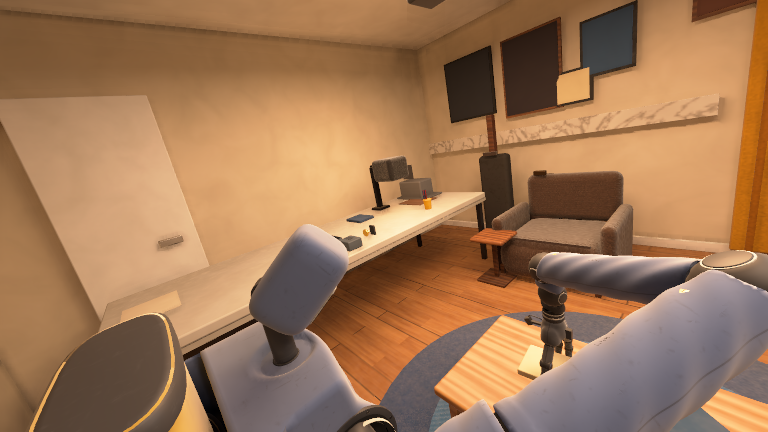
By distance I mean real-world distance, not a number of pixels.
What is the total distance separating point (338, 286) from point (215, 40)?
266.6 centimetres

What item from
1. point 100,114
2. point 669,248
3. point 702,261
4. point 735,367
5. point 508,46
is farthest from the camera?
point 508,46

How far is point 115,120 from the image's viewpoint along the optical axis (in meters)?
2.02

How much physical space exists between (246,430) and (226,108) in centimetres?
286.7

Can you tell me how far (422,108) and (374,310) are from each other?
3.11 meters

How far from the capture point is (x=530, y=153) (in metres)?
3.38

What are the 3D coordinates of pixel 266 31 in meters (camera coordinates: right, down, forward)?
(-1.129, -1.772, 2.684)

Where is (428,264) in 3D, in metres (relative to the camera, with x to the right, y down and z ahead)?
(0.528, 0.576, 3.318)

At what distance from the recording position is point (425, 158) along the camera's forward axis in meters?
4.39

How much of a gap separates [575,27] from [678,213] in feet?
6.62

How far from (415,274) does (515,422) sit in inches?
111.90

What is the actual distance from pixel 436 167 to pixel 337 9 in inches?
101.39

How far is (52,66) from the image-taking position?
1.89m

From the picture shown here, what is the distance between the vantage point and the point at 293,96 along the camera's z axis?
2.97 meters

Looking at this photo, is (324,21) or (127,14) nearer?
(127,14)

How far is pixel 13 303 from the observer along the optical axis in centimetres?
184.5

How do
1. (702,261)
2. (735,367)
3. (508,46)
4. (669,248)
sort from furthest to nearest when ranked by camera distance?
1. (508,46)
2. (669,248)
3. (702,261)
4. (735,367)

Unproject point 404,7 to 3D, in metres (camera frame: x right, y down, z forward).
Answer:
(0.202, -2.051, 2.749)

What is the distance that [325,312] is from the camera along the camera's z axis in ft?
8.94

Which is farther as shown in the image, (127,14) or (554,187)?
(554,187)

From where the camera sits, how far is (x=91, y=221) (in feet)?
6.47

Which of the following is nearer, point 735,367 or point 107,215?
point 735,367

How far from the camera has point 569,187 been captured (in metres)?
2.70
